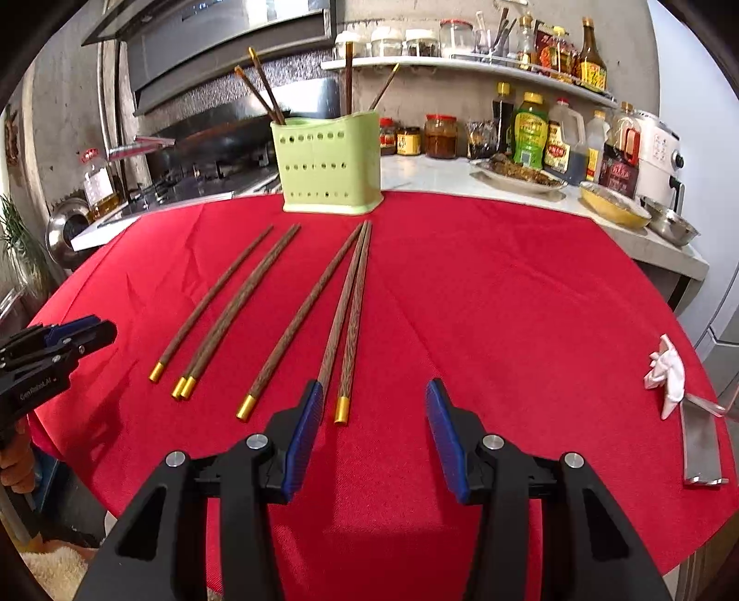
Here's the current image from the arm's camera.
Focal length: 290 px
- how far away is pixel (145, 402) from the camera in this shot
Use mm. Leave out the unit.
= 147
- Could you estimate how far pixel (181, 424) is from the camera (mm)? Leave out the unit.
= 139
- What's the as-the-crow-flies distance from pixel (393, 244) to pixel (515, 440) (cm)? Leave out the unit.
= 21.9
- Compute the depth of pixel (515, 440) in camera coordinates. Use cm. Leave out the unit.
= 12.9
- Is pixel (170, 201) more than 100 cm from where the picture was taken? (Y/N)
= N
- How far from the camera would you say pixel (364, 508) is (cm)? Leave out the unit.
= 11.0
